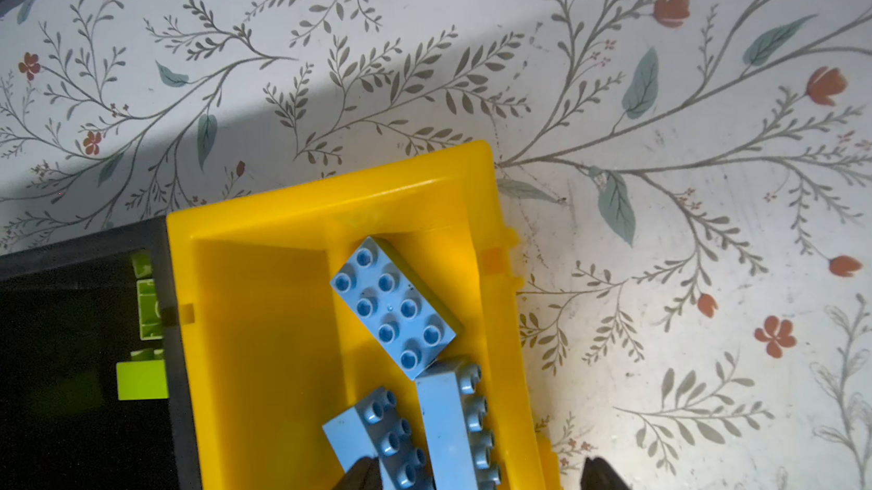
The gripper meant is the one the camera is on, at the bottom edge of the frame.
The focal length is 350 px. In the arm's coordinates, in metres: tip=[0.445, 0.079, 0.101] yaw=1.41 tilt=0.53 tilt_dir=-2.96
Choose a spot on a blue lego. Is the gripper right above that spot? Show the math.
Blue lego: at (370, 431)
Spot straight below the gripper: (493, 461)
Error right in the picture: about -0.066 m
Error up in the picture: about -0.013 m (measured parallel to the ground, though from here the point appears above the landing spot)
Picture right, in the arm's axes = (cos(yaw), sin(yaw)) = (cos(1.41), sin(1.41)) = (0.160, 0.987)
Picture up, in the arm's axes = (-sin(yaw), cos(yaw)) = (-0.987, 0.160)
Move = error right * picture right + error up * picture up = -0.066 * (0.160, 0.987) + (-0.013) * (-0.987, 0.160) = (0.002, -0.067) m
Goal = tip + move = (0.445, 0.079) + (0.002, -0.067) = (0.447, 0.012) m
Length of the move = sqrt(0.002^2 + (-0.067)^2) = 0.067 m
Lined up (within 0.02 m)? 0.067 >= 0.02, so no
